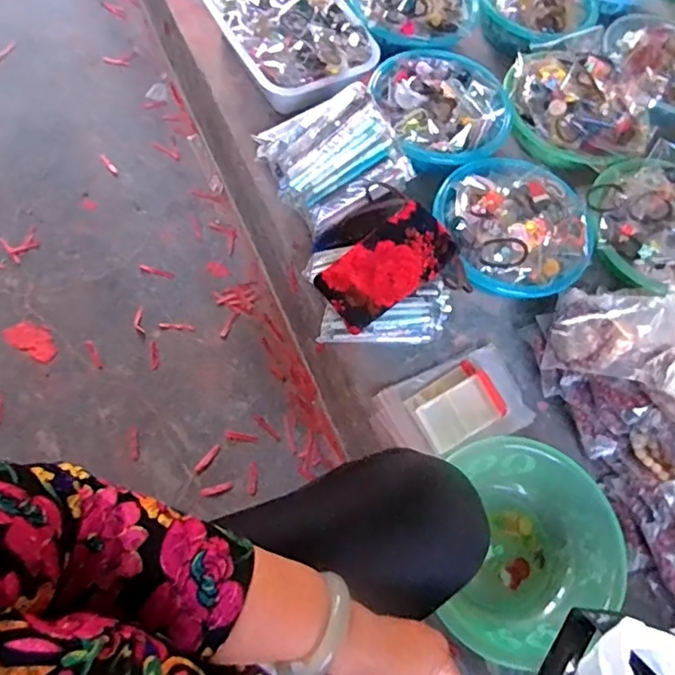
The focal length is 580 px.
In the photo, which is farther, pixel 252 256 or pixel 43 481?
pixel 252 256

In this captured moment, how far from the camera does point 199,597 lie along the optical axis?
0.364 metres

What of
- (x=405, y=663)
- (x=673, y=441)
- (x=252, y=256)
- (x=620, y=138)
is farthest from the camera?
(x=252, y=256)

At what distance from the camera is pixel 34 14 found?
1.210m

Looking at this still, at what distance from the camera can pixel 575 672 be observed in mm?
596

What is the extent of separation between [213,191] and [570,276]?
65.7cm

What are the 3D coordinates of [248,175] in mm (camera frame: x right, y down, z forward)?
(-139, -254, 912)

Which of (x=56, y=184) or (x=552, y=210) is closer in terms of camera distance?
(x=552, y=210)

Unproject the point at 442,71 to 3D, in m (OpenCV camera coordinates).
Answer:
(0.168, -0.425, 0.930)

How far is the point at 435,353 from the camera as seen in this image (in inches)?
31.99

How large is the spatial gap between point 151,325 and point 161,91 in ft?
1.703

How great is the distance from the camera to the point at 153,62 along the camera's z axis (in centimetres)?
118.7

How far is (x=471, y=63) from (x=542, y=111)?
14.1 cm

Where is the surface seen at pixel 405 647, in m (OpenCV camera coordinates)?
(0.047, 0.213, 0.400)

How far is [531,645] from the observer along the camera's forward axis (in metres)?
0.637

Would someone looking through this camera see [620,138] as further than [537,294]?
Yes

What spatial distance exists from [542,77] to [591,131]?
114 millimetres

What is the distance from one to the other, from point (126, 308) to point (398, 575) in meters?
0.684

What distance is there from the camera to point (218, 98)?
959 mm

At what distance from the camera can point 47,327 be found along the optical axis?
3.072 ft

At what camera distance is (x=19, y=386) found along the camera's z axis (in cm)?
90.3

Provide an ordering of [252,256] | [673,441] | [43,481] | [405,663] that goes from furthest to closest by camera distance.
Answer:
1. [252,256]
2. [673,441]
3. [405,663]
4. [43,481]

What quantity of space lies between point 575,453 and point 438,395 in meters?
0.200
